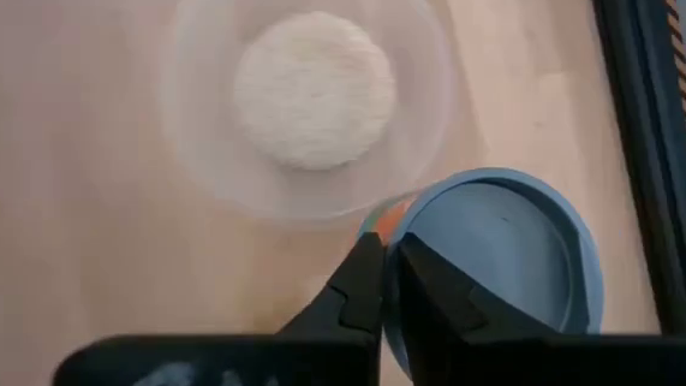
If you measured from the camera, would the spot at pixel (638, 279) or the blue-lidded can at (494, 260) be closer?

The blue-lidded can at (494, 260)

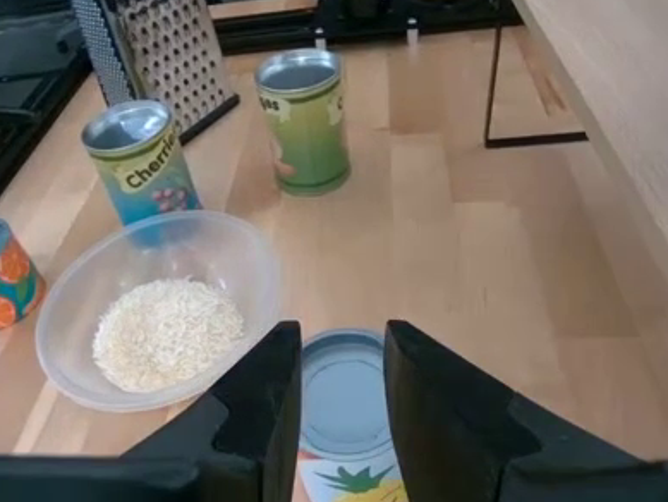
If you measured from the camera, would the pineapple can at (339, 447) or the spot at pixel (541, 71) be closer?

The pineapple can at (339, 447)

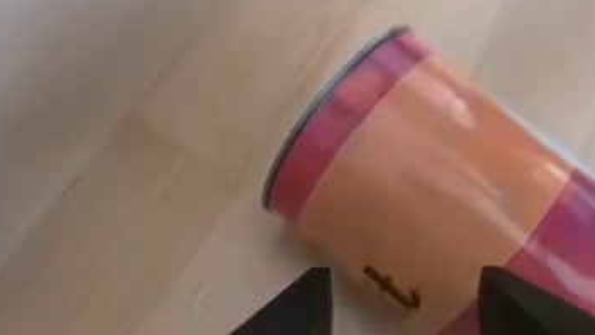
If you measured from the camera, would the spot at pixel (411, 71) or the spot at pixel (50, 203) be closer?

The spot at pixel (411, 71)

